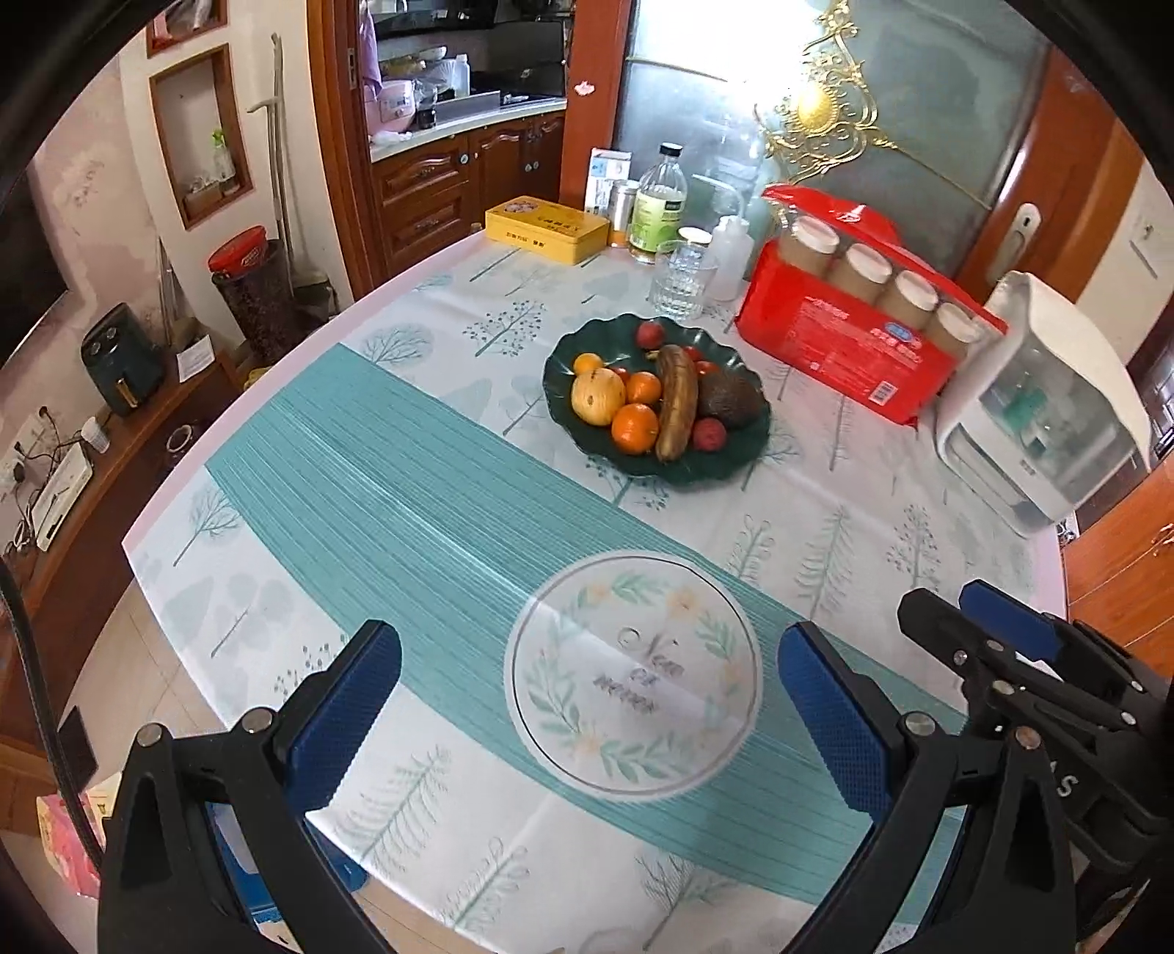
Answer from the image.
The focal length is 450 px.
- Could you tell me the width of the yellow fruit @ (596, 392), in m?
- 0.050 meters
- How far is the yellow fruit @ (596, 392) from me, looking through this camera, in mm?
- 405 millimeters
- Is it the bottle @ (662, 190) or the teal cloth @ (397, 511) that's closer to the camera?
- The teal cloth
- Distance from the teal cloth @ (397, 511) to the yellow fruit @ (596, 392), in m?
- 0.210 meters
